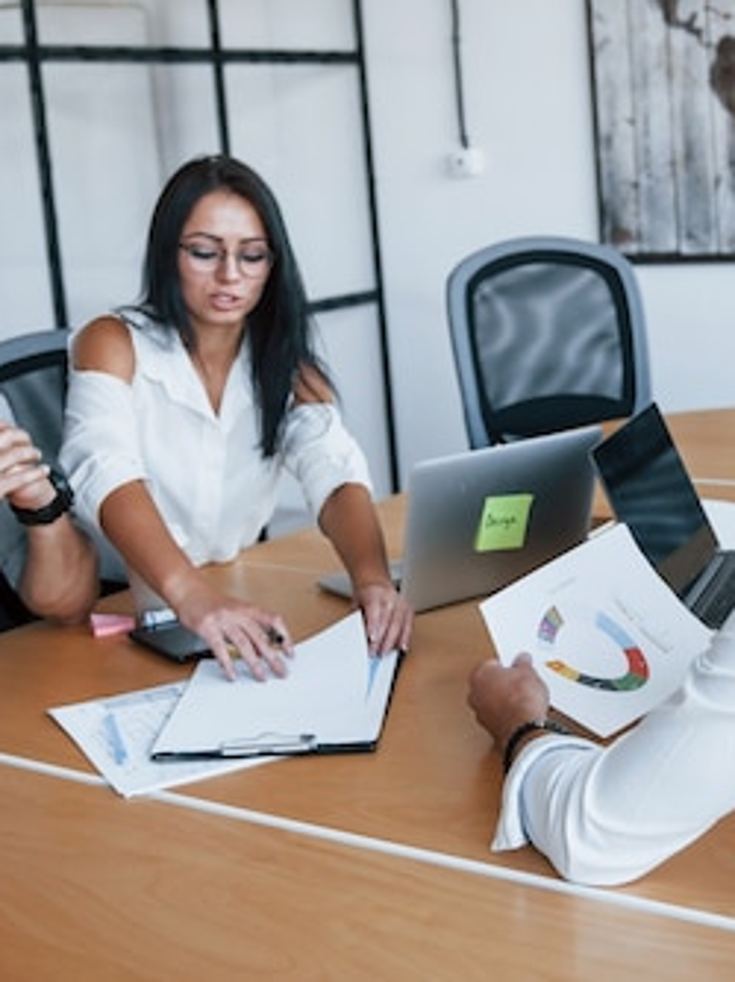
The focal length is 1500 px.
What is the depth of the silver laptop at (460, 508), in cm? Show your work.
Edges: (412, 608), (601, 428)
True span ~ 34.5 cm
Span in the image = sqrt((601 - 412)**2 + (608 - 428)**2) = 261 px
Distance = focal length * true span / span in the image = 1500 * 34.5 / 261 = 198.3 cm
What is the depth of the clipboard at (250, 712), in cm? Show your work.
Edges: (151, 757), (400, 650)
True span ~ 29.8 cm
Span in the image = sqrt((400 - 151)**2 + (757 - 650)**2) = 271 px
Distance = focal length * true span / span in the image = 1500 * 29.8 / 271 = 164.9 cm
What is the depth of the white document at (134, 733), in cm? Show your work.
Edges: (48, 712), (269, 762)
True span ~ 24.3 cm
Span in the image = sqrt((269 - 48)**2 + (762 - 712)**2) = 227 px
Distance = focal length * true span / span in the image = 1500 * 24.3 / 227 = 160.6 cm
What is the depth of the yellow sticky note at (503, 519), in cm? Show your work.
Edges: (503, 495), (503, 551)
True span ~ 7.5 cm
Span in the image = 551 - 495 = 56 px
Distance = focal length * true span / span in the image = 1500 * 7.5 / 56 = 200.9 cm
